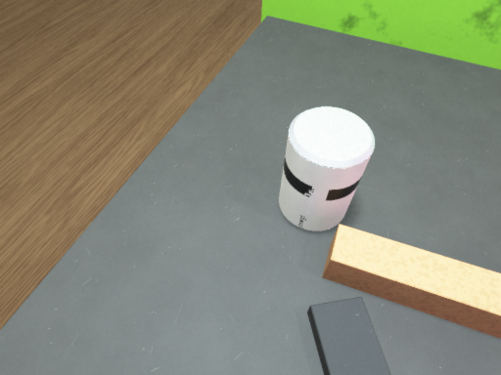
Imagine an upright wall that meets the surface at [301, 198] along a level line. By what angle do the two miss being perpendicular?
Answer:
90°
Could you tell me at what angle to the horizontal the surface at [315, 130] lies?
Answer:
0°
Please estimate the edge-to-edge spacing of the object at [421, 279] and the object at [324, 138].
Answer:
1.5 centimeters
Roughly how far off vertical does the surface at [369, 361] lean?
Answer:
90°
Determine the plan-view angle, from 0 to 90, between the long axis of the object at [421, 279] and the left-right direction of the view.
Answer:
20°
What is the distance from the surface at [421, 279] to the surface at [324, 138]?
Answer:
14.4 centimeters
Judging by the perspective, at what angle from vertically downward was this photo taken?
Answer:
37°
